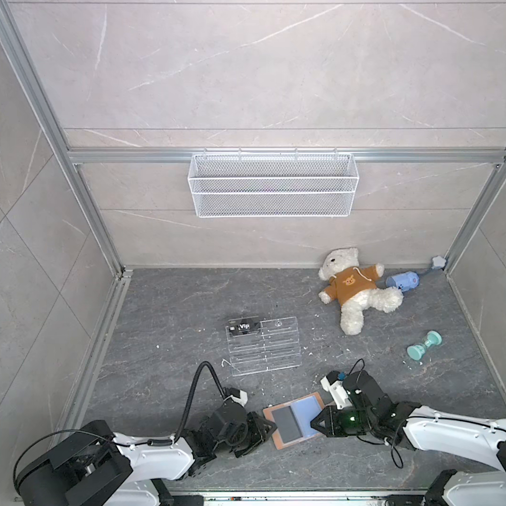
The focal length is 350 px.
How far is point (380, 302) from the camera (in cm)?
100.2
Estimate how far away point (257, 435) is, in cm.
75.5
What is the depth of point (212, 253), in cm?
123.3
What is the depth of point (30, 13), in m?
0.71
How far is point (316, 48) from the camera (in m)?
0.75
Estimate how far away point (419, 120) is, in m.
0.89
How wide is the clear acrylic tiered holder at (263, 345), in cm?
20.5
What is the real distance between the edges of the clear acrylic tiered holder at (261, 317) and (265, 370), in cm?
15.1
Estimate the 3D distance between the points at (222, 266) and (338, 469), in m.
0.75
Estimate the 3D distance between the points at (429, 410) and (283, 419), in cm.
37.7
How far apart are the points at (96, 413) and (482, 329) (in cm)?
117.4
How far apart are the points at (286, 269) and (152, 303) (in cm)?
47.1
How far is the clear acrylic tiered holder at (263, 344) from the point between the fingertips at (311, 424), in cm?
24.5
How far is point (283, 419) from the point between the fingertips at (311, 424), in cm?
7.2
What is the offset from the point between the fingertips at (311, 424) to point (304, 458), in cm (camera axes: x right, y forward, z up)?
-2.1, -2.5, -7.4
